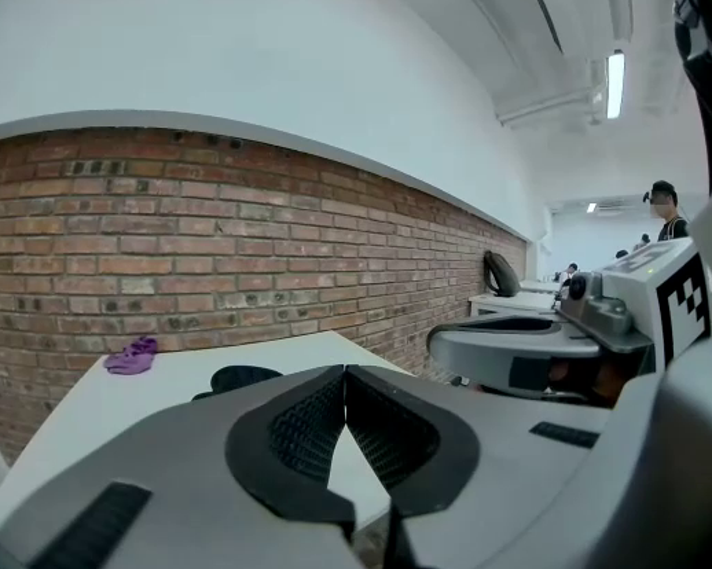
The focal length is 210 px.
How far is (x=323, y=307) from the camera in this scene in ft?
2.639

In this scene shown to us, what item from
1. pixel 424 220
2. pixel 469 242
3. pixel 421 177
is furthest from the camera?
pixel 469 242

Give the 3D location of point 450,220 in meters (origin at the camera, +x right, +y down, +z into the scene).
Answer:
(0.657, -0.433, 1.342)

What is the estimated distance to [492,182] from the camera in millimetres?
1534

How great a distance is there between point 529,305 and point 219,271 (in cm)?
185.8

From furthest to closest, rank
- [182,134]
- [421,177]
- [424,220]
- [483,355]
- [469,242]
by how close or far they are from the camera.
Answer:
[469,242] → [424,220] → [421,177] → [182,134] → [483,355]

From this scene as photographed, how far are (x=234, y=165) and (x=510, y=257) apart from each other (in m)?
3.062

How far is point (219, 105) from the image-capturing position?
1.218 feet

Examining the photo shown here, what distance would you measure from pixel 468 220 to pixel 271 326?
1597 millimetres

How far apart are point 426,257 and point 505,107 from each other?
2.573 m

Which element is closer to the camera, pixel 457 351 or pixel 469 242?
pixel 457 351

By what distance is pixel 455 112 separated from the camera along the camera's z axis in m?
1.121

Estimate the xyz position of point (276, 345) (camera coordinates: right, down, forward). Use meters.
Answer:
(-0.261, 0.209, 0.660)

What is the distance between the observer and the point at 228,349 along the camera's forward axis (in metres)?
0.587

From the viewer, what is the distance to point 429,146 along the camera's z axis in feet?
3.025

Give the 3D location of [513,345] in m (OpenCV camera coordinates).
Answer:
(0.079, 0.032, 0.092)

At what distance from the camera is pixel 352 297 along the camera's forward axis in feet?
2.904

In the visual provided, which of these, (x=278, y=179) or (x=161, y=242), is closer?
(x=161, y=242)

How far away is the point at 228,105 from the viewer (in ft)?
1.267

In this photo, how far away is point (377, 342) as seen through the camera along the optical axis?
100.3cm

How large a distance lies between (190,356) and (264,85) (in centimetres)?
85.0

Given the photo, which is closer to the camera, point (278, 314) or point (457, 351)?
point (457, 351)

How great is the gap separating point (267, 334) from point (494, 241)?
2.248 meters
